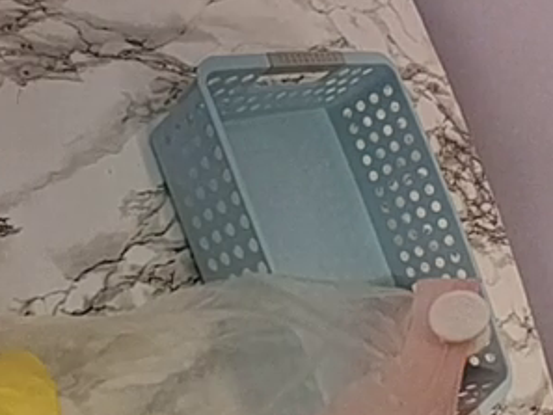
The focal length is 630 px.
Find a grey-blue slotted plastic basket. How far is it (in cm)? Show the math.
Position in the image: (300, 168)
Edges: (314, 53), (314, 278)
Apparent size = 278 - 53 = 225 px
Actual size: about 17.2 cm
Depth = focal length * actual size / apparent size = 630 * 17.2 / 225 = 48.2 cm
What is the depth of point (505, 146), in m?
0.724
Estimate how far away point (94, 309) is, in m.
0.374
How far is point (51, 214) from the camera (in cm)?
37.3
